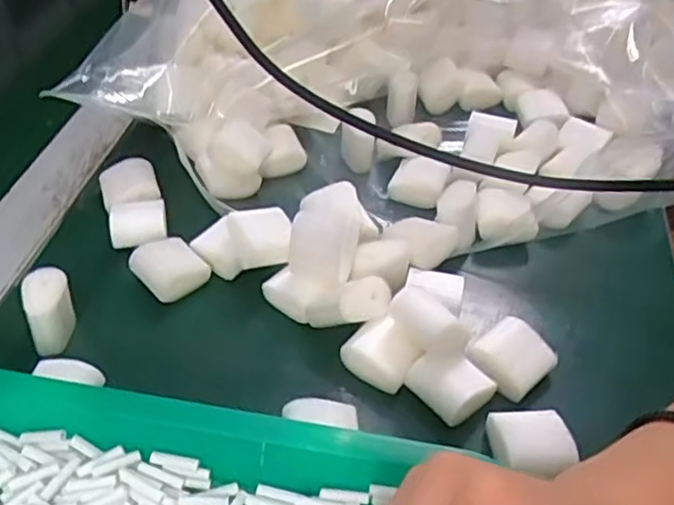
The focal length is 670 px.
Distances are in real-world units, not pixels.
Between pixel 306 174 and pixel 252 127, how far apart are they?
55mm

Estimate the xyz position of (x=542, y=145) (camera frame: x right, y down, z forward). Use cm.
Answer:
(14.3, -7.4, 47.4)

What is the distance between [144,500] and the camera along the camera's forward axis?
0.978 ft

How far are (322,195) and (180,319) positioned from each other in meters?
0.114

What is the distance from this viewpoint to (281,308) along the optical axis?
0.393 metres

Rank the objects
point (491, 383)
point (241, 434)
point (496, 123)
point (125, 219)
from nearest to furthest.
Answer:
1. point (241, 434)
2. point (491, 383)
3. point (125, 219)
4. point (496, 123)

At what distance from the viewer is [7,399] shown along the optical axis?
31.4 cm

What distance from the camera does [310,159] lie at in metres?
0.492

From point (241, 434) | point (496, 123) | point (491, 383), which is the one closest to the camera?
point (241, 434)

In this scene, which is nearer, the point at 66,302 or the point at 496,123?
the point at 66,302

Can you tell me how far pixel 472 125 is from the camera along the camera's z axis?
19.42 inches

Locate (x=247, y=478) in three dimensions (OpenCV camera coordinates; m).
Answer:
(-0.041, 0.104, 0.310)

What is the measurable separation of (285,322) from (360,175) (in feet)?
0.486

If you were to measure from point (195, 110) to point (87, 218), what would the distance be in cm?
10.3

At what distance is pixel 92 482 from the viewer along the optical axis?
0.301 m

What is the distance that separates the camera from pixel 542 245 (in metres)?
0.445

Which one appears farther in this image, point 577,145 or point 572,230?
point 577,145

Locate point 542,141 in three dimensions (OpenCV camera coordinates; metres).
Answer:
(0.143, -0.077, 0.474)

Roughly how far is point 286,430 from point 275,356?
7.9 centimetres

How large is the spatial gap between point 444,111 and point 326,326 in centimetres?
26.3

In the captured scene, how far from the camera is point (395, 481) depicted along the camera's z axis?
0.984 feet

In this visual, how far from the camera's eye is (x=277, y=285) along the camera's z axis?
1.268 feet

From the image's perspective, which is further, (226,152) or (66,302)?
(226,152)
